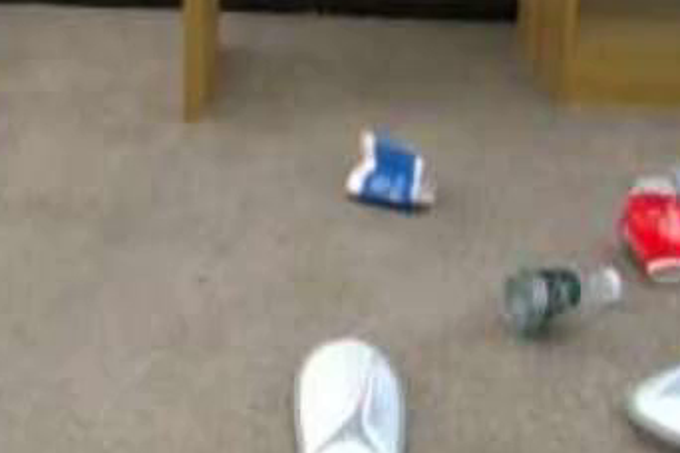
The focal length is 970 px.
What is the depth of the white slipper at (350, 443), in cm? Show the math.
True size ≈ 10.0 cm
Edge pixels: (297, 443), (404, 443)
Apparent size = 404 - 297 = 107 px
Distance from the camera = focal length · true size / apparent size = 970 · 10.0 / 107 = 90.7 cm
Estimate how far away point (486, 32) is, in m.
2.12
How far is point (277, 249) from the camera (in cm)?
126.0
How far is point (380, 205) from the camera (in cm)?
138.2
